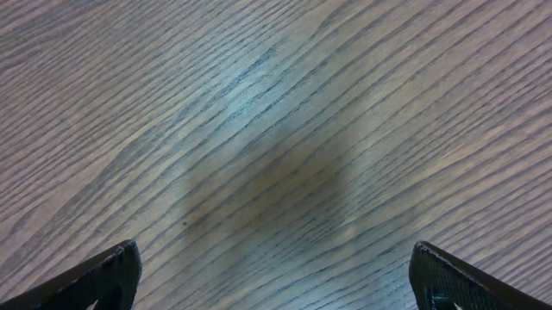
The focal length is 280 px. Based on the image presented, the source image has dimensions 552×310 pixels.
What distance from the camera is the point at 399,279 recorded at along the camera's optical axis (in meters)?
0.181

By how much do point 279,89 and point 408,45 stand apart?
0.275 ft

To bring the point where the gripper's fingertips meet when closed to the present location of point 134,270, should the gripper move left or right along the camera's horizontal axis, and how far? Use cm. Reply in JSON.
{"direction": "left", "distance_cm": 4.6}

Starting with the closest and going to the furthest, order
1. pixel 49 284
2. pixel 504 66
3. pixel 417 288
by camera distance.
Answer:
1. pixel 49 284
2. pixel 417 288
3. pixel 504 66

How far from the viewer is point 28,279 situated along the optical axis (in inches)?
7.19

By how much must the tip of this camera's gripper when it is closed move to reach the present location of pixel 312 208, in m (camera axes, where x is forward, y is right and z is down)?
(0.083, 0.025, 0.000)

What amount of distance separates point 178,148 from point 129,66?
5.9 cm

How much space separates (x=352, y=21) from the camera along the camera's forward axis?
0.171 m

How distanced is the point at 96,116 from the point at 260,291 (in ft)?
0.505

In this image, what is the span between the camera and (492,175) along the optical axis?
17.6cm

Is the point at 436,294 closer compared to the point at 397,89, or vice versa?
the point at 436,294

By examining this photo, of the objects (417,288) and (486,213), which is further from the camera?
(486,213)

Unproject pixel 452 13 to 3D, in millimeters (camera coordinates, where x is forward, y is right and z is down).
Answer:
(170, 110, -86)

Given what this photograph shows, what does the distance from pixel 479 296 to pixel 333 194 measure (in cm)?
11.4

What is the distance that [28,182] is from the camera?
17.9 centimetres

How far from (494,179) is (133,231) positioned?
0.234 meters

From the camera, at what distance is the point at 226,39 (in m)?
0.172

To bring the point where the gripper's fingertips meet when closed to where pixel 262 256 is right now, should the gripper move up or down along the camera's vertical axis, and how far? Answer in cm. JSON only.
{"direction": "down", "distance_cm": 3.1}

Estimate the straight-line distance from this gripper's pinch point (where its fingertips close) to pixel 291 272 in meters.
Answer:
0.097

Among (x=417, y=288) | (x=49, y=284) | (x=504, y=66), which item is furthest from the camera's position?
(x=504, y=66)

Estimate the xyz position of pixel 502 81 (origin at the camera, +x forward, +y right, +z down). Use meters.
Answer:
(0.172, 0.142, -0.045)

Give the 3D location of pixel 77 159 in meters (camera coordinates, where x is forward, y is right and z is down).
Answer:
(0.177, -0.126, 0.004)

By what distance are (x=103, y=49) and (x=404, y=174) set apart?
0.205m

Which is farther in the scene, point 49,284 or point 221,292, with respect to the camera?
point 221,292

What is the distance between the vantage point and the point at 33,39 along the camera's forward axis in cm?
17.3

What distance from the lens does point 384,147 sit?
175 mm

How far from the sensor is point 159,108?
17.5 cm
